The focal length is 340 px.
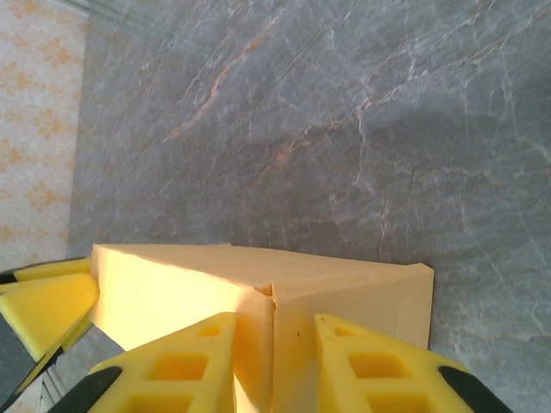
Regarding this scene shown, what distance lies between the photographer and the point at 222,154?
0.282 metres

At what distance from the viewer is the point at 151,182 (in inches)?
14.80

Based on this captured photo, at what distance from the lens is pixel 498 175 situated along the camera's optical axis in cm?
14.0

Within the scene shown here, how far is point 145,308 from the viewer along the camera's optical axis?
5.42 inches

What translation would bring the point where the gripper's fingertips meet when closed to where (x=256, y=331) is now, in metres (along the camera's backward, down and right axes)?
(0.007, -0.002, -0.006)

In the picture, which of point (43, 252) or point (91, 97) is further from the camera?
point (43, 252)

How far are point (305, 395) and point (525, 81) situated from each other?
145 millimetres

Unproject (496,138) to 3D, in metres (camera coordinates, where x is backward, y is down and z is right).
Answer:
(-0.141, -0.027, 0.092)

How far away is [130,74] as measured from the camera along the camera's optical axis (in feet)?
1.461

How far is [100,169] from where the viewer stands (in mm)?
505

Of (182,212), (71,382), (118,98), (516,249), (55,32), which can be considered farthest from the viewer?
(55,32)

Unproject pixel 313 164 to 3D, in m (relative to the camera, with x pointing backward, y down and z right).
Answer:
(-0.211, -0.024, 0.022)

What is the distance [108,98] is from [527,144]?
0.529 metres

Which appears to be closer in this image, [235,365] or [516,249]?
[235,365]

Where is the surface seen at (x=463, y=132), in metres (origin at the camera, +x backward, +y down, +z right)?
(-0.150, -0.032, 0.083)

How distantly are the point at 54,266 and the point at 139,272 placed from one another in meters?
0.105

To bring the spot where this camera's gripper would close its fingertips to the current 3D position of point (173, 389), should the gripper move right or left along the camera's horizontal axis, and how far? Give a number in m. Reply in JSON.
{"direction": "left", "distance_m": 0.019}

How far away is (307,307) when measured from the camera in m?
0.092

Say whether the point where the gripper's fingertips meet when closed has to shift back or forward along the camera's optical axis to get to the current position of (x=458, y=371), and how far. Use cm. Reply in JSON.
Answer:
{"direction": "back", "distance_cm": 3.0}

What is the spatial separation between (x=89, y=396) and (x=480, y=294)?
0.145 metres

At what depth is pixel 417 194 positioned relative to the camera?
164 millimetres

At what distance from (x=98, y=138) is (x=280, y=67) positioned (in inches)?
15.75

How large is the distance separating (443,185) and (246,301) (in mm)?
112

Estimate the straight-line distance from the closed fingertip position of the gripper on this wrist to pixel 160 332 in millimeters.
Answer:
58

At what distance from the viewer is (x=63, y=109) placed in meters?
0.662

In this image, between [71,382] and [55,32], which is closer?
[71,382]

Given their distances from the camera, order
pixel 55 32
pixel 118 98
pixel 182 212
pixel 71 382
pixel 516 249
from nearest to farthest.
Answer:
pixel 516 249 → pixel 182 212 → pixel 118 98 → pixel 71 382 → pixel 55 32
